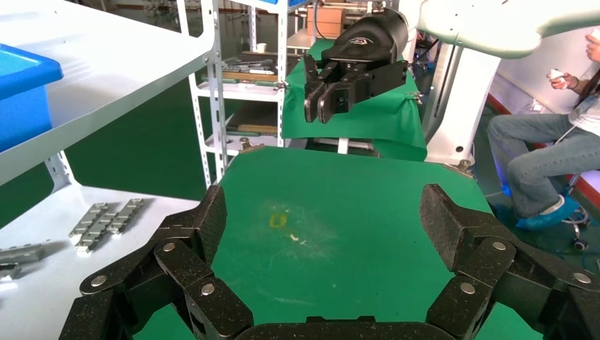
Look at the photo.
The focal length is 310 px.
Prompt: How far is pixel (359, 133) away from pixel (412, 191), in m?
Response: 0.885 metres

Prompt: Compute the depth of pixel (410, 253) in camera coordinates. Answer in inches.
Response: Pixel (410, 253) sits about 21.9 inches away.

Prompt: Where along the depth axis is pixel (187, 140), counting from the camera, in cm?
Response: Roughly 263.6 centimetres.

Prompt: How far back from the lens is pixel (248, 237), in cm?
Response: About 56.4 centimetres.

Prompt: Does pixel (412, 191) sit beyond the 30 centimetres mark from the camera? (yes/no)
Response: Yes

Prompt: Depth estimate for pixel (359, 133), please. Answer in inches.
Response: About 61.5 inches from the camera.

